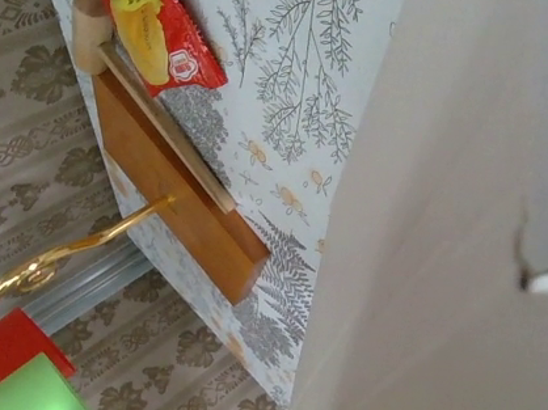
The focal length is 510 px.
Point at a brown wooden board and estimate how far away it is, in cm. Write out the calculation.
Location: (223, 244)
Opposite edges: (94, 87), (253, 282)
Size in the image = sqrt((253 - 94)^2 + (282 - 87)^2) = 252 px
Real size ≈ 21.3 cm
Distance from the camera = focal length * real size / size in the image = 510 * 21.3 / 252 = 43.1 cm
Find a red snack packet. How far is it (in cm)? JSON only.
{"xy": [159, 34], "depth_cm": 29.9}
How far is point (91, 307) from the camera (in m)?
0.783
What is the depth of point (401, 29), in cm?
18.6
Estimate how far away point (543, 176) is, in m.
0.139
